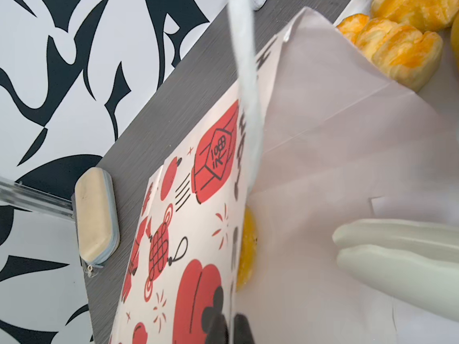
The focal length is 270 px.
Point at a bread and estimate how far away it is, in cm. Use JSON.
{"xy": [404, 50], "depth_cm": 26.0}
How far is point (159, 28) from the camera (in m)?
0.552
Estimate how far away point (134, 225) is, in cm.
46.8
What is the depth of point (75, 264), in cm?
59.1
